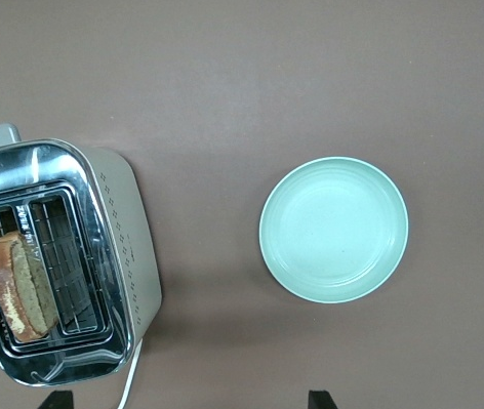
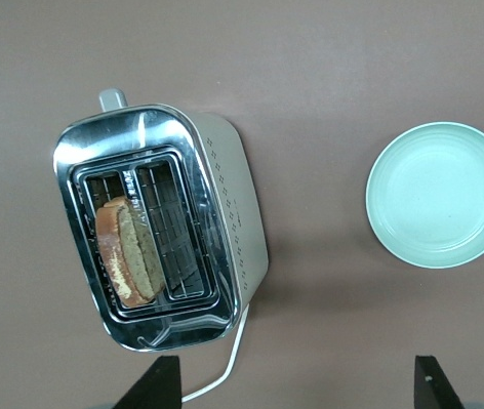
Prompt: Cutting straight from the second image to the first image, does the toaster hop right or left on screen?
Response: left

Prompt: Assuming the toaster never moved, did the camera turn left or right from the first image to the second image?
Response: left

